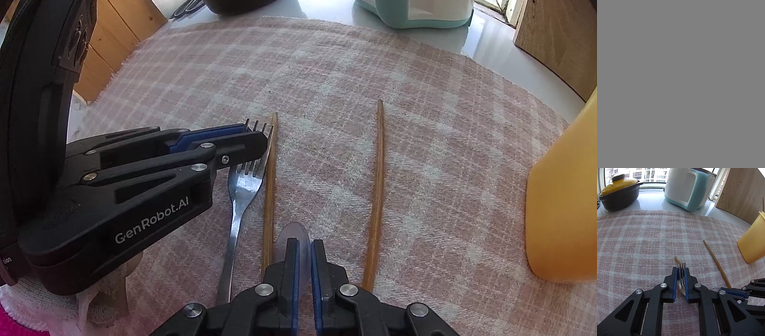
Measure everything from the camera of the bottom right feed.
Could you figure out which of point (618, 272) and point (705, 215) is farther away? Point (705, 215) sits farther back.
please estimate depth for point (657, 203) Somewhere near 9.1 inches.
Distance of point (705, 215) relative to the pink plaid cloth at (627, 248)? Roughly 10.1 inches in a straight line.
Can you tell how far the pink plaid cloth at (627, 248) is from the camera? 5.2 inches, roughly.
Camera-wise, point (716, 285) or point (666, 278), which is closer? Point (666, 278) is nearer the lens.
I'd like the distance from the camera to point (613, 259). 4.5 inches from the camera.
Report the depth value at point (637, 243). 5.6 inches from the camera.
